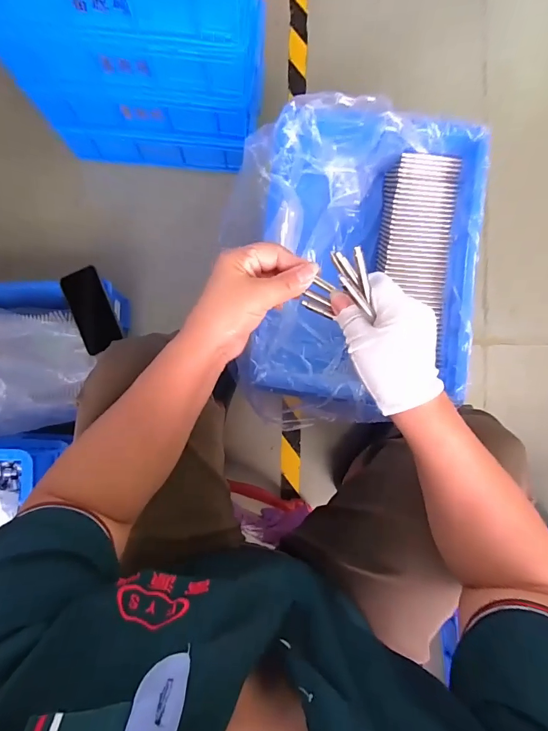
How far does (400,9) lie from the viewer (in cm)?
99.3

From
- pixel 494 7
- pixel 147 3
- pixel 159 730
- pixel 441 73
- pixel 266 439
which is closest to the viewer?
pixel 159 730

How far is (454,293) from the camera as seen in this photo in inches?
22.83

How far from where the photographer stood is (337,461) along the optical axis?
845 millimetres

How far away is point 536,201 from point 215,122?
113.2 cm

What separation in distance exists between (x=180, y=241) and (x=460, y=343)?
0.653 metres

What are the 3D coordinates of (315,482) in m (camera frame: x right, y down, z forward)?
(0.087, 0.256, 0.828)

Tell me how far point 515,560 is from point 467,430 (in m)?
0.116

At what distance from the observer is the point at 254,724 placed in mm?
195

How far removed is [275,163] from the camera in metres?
0.569

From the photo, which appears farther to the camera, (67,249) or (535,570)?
(67,249)

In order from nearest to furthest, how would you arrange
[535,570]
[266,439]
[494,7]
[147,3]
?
[535,570] < [147,3] < [266,439] < [494,7]

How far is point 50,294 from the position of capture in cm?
81.6

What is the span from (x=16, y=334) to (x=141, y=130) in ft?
1.541

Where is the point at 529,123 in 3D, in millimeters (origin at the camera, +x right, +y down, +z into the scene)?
(823, -778, 1345)

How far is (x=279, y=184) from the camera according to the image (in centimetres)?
56.8

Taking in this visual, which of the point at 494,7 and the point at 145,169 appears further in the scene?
the point at 494,7

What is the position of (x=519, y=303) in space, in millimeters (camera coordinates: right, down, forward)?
(832, -204, 1377)

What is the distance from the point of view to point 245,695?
215mm

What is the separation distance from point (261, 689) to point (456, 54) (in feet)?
4.076

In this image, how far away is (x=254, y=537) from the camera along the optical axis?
1.838 ft

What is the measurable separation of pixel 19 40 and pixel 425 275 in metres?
0.719

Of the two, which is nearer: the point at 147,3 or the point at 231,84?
the point at 147,3
